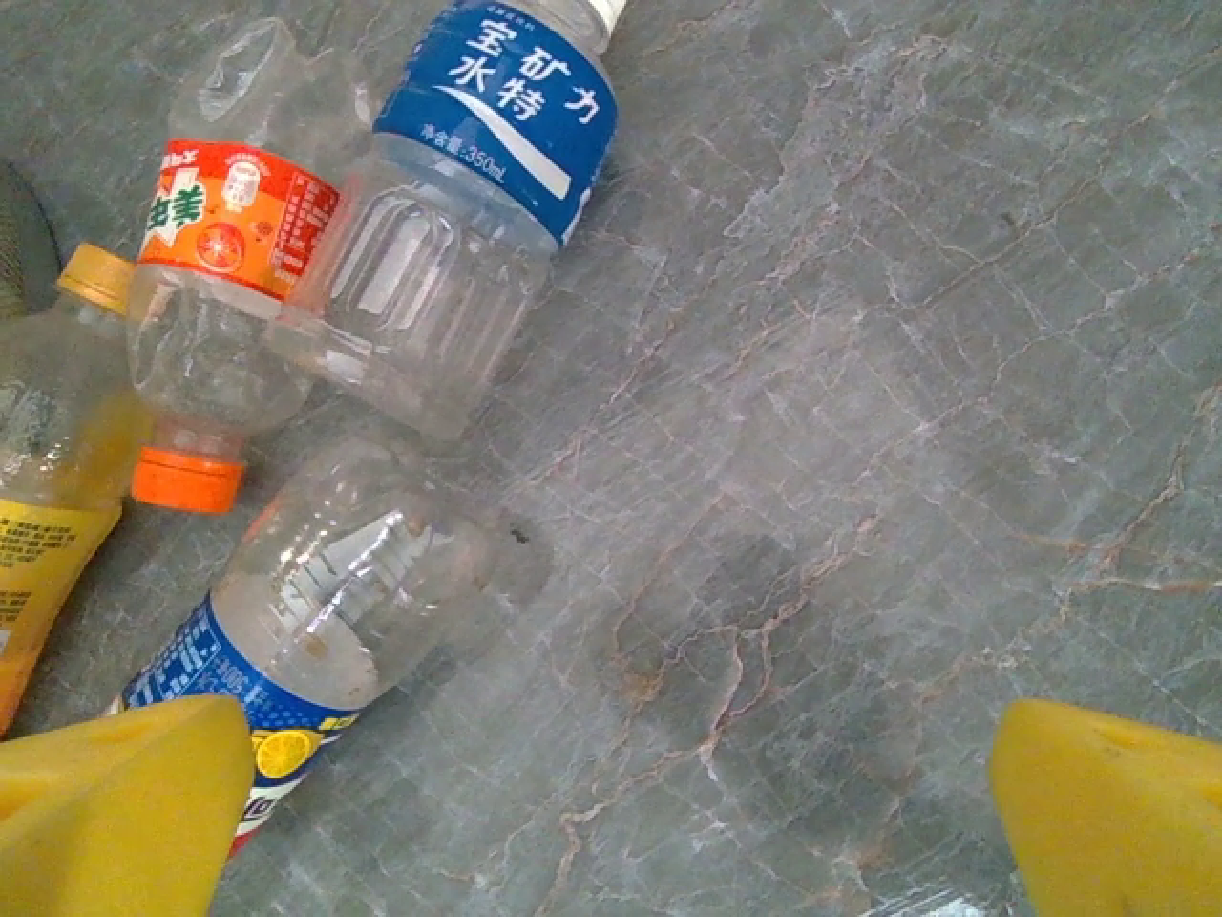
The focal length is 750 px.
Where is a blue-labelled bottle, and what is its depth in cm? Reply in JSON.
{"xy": [426, 272], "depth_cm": 20.8}
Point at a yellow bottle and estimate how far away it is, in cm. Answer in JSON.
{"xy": [73, 425], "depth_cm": 23.9}
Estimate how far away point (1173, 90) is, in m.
0.231
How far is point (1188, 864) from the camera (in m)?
0.063
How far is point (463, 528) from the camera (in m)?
0.219
